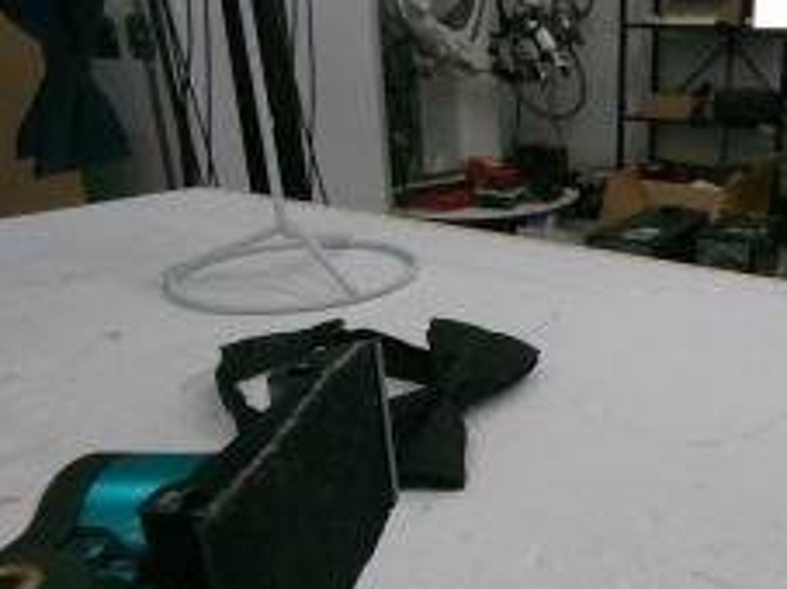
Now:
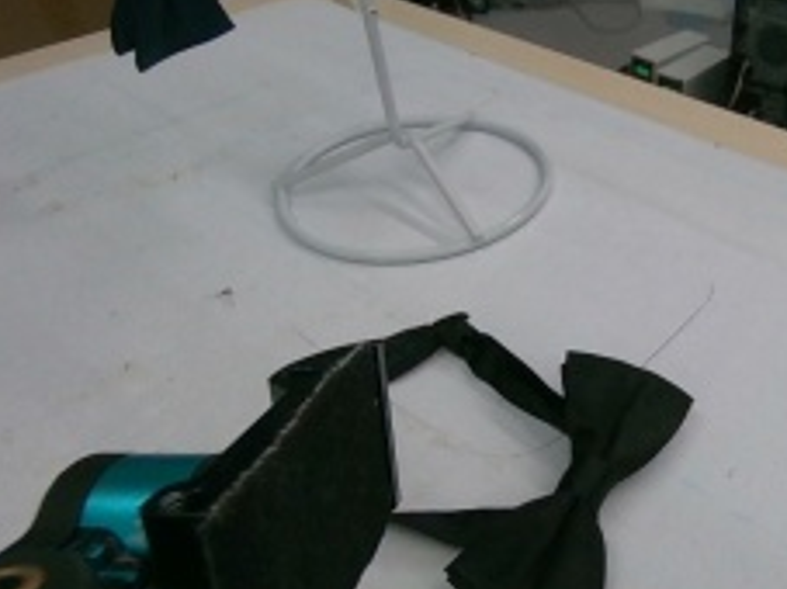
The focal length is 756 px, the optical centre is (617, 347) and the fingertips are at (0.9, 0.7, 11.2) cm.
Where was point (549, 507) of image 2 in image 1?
[420, 396]
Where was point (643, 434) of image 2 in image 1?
[496, 365]
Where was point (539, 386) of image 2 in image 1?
[407, 348]
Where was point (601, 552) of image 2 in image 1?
[462, 433]
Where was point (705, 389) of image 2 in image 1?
[552, 360]
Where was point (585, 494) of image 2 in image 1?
[448, 390]
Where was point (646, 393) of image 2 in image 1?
[499, 343]
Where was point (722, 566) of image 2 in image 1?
[571, 443]
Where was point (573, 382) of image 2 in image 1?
[436, 337]
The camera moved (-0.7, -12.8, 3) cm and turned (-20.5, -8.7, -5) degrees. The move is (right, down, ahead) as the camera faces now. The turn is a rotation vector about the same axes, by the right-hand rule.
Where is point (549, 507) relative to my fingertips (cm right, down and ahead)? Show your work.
Match in image 1: (420, 396)
Lens distortion: small
Corrected for the turn = (420, 396) rotated by (20.5, 8.7, 5) degrees = (542, 108)
Parallax in y = 108 - 507 = -399 px
Pixels from centre = 108 - 347 = -239 px
Depth = (focal length * move down - pixels from centre * move ahead) / parallax = (756 * (-12.8) - (-239) * 3) / (-399) = (-9676.8 - (-717)) / (-399) = -8959.8 / (-399) = 22.5 cm
Right of the camera = (x - centre x) * depth / focal length = (549 - 617) * 22.5 / 756 = -2.0 cm
Down from the camera = (y - centre y) * depth / focal length = (507 - 347) * 22.5 / 756 = 4.8 cm
From the fingertips = (right, down, depth) - fingertips = (-2.0, 4.8, 22.5) - (0.9, 0.7, 11.2) = (-2.9, 4.1, 11.3) cm
Is that point where the fingertips would close? no
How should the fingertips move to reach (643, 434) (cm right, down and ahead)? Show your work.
Match in image 1: (496, 365)
Lens distortion: small
Corrected for the turn = (496, 365) rotated by (20.5, 8.7, 5) degrees = (620, 80)
Parallax in y = 80 - 434 = -354 px
Pixels from centre = 80 - 347 = -267 px
Depth = (focal length * move down - pixels from centre * move ahead) / parallax = (756 * (-12.8) - (-267) * 3) / (-354) = (-9676.8 - (-801)) / (-354) = -8875.8 / (-354) = 25.1 cm
Right of the camera = (x - centre x) * depth / focal length = (643 - 617) * 25.1 / 756 = 0.9 cm
Down from the camera = (y - centre y) * depth / focal length = (434 - 347) * 25.1 / 756 = 2.9 cm
From the fingertips = (right, down, depth) - fingertips = (0.9, 2.9, 25.1) - (0.9, 0.7, 11.2) = (0.0, 2.2, 13.9) cm
Is that point where the fingertips would close? no
